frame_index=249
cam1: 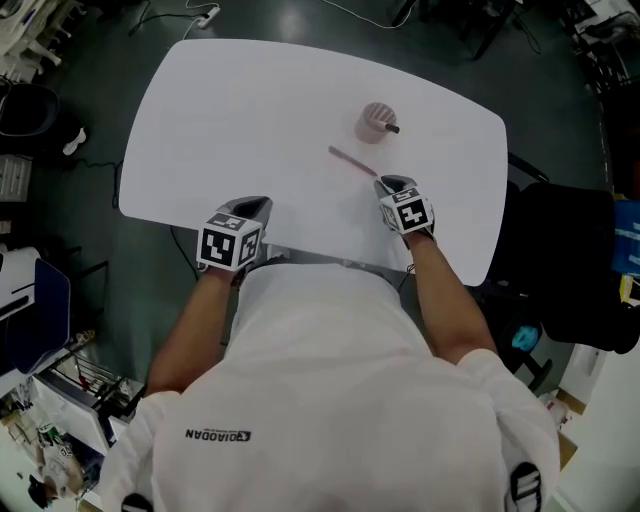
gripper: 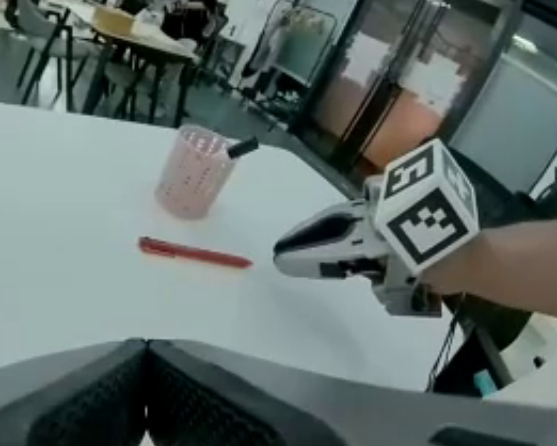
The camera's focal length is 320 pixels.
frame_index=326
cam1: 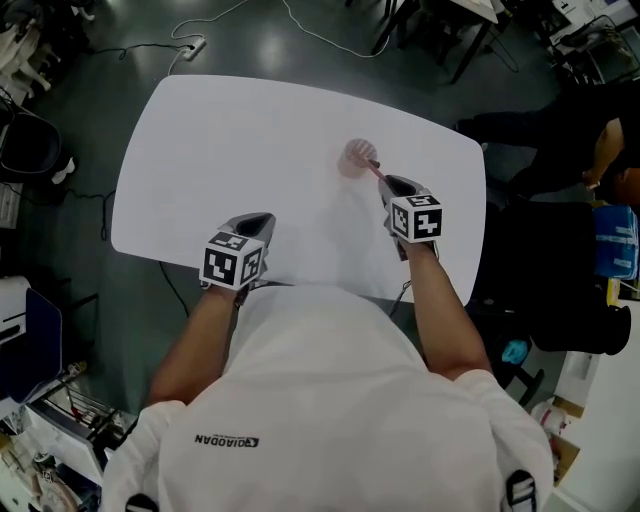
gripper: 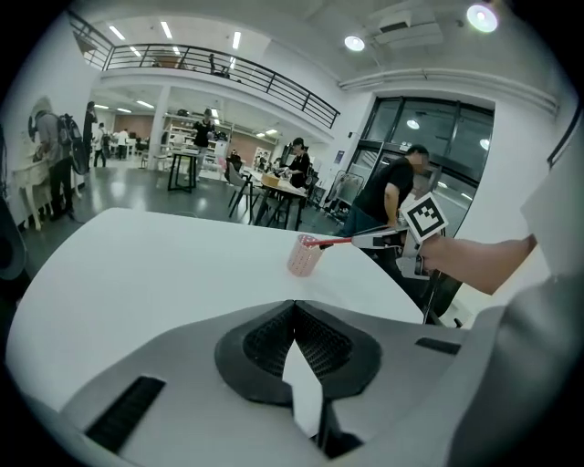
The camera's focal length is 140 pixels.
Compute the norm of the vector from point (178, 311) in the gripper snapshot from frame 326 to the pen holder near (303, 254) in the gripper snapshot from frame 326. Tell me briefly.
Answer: Estimated: 0.31 m.
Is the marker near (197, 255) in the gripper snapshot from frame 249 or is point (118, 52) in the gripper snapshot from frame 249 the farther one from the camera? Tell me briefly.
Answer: Point (118, 52) in the gripper snapshot from frame 249.
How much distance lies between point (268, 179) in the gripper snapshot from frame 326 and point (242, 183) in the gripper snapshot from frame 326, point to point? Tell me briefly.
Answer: About 0.54 m, straight-line.
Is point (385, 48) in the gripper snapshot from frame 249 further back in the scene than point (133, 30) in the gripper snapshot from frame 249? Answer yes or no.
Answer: Yes.
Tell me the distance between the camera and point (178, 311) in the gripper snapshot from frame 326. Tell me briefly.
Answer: Looks like 0.18 m.
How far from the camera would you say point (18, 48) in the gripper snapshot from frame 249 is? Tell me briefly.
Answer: 2.29 m or so.
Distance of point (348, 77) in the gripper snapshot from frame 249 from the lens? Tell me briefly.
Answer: Depth: 3.77 m.
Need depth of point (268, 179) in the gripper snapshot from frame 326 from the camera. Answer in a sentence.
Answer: It's roughly 1.57 m from the lens.
